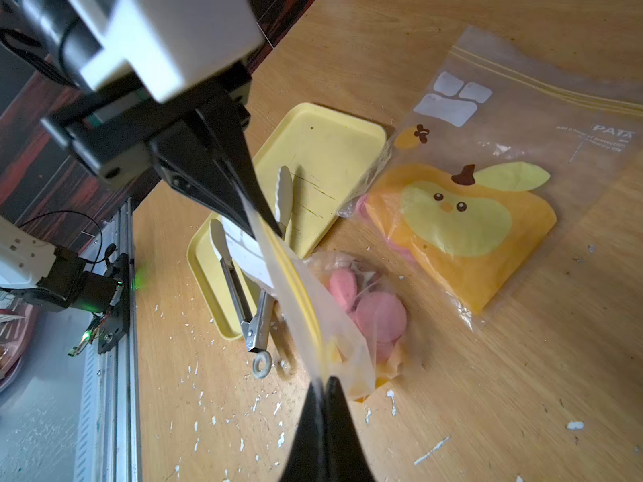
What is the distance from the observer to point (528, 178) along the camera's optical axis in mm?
213

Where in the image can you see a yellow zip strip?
(300, 288)

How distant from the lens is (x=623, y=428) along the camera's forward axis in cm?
15.0

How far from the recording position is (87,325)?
0.548m

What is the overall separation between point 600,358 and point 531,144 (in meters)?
0.157

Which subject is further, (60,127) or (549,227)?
(549,227)

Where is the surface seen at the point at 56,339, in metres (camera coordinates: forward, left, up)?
(0.603, 0.599, -0.206)

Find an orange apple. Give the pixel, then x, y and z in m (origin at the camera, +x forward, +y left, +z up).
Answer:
[471, 216], at (0.213, -0.117, 0.018)

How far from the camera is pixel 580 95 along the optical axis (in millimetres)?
228

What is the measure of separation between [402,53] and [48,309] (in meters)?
0.681

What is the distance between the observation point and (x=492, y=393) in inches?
7.23

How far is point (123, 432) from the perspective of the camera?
1.195 feet

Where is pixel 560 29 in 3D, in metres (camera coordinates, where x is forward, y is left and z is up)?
(0.263, -0.232, 0.192)

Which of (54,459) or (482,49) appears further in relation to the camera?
(54,459)

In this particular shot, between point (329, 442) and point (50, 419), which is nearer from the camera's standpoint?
point (329, 442)

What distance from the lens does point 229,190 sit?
148 millimetres

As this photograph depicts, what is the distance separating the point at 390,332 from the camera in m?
0.225

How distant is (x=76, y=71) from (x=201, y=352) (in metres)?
0.308

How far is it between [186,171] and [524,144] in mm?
264

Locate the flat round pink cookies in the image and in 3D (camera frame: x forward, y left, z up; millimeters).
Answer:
(380, 315), at (229, -50, -58)
